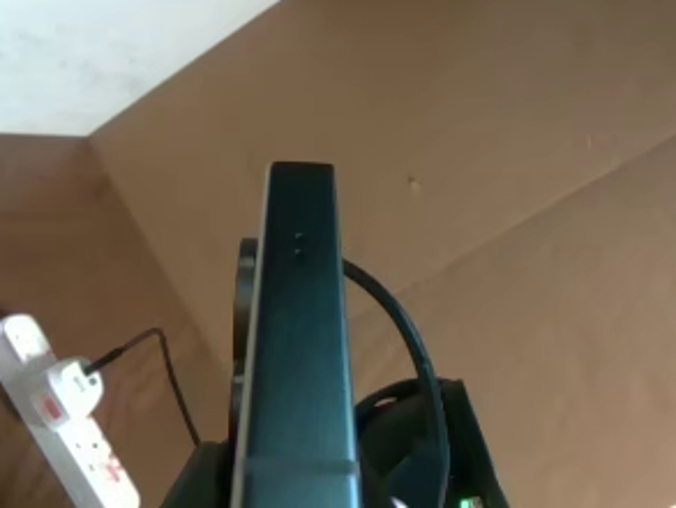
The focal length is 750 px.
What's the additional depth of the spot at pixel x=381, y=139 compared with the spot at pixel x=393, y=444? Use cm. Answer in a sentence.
The spot at pixel x=381, y=139 sits deeper in the scene than the spot at pixel x=393, y=444, by 67.1 centimeters.
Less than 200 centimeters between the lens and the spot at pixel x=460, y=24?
yes
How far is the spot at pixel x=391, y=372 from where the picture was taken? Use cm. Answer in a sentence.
From the viewpoint of this photo, the spot at pixel x=391, y=372 is 99.5 centimeters away.
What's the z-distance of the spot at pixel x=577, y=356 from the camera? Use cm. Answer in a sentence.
Along the camera's viewing axis, the spot at pixel x=577, y=356 is 95.4 centimeters out.
